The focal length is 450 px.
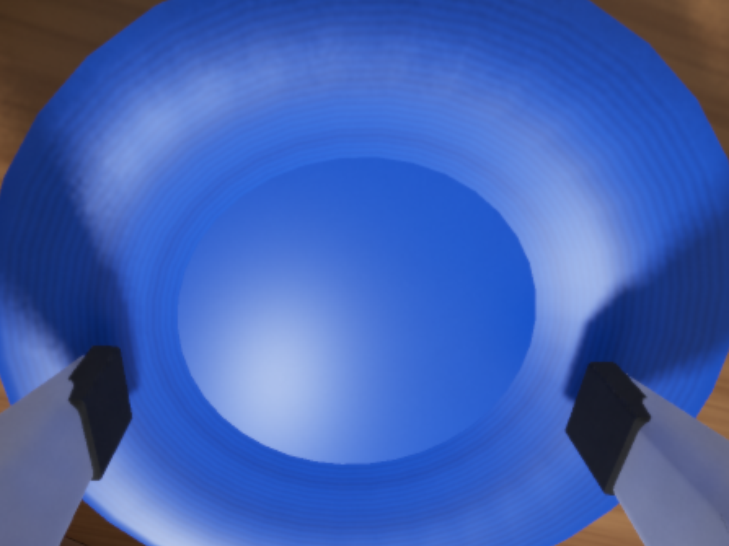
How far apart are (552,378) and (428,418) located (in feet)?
0.105

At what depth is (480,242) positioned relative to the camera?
10.2cm

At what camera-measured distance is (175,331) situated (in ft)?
0.343

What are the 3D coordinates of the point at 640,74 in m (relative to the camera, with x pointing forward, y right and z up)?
(0.076, 0.044, 0.032)

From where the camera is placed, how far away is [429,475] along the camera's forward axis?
0.128 m

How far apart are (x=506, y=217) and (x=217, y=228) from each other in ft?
0.203

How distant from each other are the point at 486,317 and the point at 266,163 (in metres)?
0.062

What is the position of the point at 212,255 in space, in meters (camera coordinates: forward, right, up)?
(0.097, -0.034, 0.004)

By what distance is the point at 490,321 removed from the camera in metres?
0.112

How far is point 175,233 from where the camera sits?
92mm

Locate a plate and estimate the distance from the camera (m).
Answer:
[364, 263], 0.102 m

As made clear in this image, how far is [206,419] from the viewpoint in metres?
0.115

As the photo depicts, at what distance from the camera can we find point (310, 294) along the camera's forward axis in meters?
0.104

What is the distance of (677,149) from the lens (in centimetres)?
8.3
